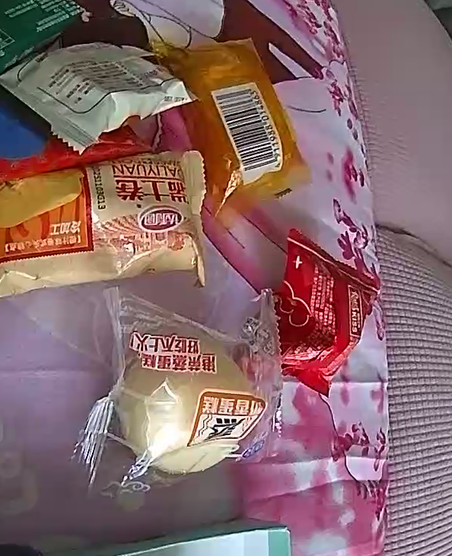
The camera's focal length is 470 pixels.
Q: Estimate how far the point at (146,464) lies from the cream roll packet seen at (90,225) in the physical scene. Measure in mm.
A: 95
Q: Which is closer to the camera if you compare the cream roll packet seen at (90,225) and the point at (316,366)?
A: cream roll packet seen at (90,225)
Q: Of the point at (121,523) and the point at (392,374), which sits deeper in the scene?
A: point at (392,374)
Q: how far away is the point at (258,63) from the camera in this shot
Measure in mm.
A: 240
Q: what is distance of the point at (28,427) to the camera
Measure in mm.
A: 162
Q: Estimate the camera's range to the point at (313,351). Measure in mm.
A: 232
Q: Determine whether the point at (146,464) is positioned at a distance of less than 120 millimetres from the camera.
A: no
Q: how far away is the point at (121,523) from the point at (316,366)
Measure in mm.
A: 125
